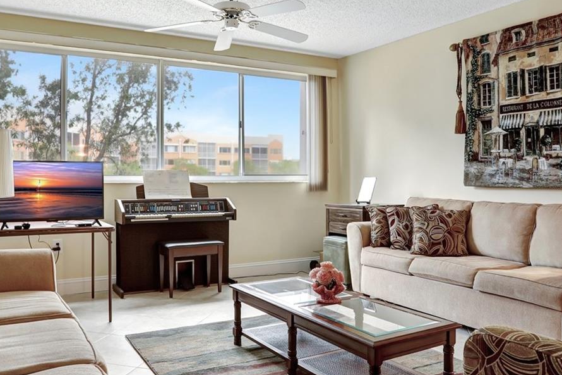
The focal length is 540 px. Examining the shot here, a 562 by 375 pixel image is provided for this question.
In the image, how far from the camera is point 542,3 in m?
4.23

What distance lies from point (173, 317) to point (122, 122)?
83.2 inches

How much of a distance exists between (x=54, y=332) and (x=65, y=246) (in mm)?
2972

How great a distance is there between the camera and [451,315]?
3.86 m

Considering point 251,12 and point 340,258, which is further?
point 340,258

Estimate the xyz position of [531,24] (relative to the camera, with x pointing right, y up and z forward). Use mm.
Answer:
(2024, 1315, 4262)

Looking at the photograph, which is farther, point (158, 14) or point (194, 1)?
point (158, 14)

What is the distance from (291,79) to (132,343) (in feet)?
12.4

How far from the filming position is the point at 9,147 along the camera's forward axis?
131 inches

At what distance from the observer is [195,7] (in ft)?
14.7

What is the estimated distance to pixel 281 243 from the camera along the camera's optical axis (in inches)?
244

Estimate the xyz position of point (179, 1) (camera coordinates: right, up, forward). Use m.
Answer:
(-0.85, 1.55, 4.36)

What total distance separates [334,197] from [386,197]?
2.91 ft

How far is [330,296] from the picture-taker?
120 inches

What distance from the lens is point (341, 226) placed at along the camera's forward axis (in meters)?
5.61

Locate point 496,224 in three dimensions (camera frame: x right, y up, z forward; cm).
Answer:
(166, -28, 416)

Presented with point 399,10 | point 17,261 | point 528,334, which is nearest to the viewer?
point 528,334

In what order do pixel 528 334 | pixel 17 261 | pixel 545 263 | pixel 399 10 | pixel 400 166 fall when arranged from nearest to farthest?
pixel 528 334 < pixel 17 261 < pixel 545 263 < pixel 399 10 < pixel 400 166

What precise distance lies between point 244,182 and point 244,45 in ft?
4.97

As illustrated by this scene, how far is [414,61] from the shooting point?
5438mm

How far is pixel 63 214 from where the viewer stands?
4.34 m

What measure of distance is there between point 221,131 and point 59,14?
2021mm

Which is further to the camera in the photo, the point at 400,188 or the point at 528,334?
the point at 400,188
